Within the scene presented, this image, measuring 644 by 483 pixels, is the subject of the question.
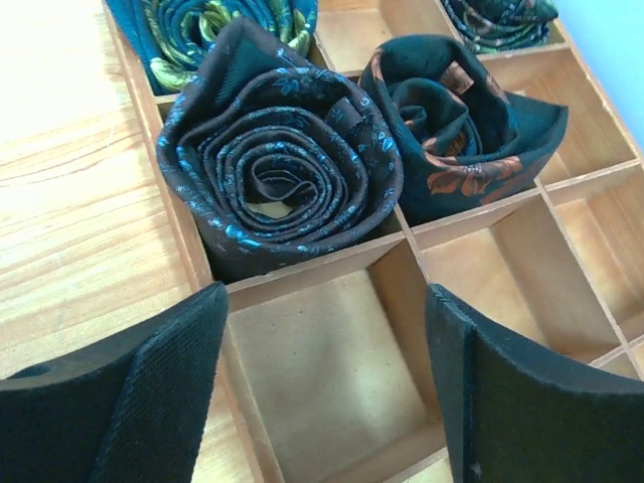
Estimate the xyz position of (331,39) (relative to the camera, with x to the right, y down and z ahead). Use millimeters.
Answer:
(6, -126, 269)

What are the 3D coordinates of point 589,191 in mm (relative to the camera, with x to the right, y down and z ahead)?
(166, -31, 259)

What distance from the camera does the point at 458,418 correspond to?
0.10m

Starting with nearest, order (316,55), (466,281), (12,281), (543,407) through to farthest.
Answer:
1. (543,407)
2. (12,281)
3. (316,55)
4. (466,281)

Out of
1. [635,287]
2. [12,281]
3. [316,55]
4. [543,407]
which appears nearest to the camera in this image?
[543,407]

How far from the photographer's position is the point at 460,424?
10.4cm

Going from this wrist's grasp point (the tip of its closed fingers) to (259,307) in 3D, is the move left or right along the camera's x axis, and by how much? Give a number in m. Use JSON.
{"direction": "left", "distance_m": 0.031}

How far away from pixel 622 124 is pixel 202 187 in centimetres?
25.1

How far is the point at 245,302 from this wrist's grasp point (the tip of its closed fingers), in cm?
5.4

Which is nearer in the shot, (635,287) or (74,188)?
(74,188)

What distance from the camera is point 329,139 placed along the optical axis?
6.85 inches

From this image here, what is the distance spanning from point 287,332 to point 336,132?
9.4 centimetres

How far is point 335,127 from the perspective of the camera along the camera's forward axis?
0.593ft

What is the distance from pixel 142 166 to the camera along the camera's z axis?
0.713 feet

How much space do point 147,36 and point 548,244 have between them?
211 millimetres

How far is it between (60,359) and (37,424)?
0.03m

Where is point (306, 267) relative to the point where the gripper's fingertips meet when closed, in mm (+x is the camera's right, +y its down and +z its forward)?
(-8, -8, 27)

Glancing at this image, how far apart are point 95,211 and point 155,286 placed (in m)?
0.04

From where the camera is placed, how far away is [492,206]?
0.665ft

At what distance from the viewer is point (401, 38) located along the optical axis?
196 millimetres

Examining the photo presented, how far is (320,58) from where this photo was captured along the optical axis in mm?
209

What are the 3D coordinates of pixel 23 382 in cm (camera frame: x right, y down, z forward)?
(-4.5, 2.1, 6.7)

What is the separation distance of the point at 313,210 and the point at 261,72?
0.06m

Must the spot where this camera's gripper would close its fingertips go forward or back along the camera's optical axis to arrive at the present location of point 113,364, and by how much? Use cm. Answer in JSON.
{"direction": "back", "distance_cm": 6.9}

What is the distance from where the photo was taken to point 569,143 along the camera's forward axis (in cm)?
27.7

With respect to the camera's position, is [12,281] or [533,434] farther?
[12,281]

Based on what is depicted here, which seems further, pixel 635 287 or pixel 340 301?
pixel 635 287
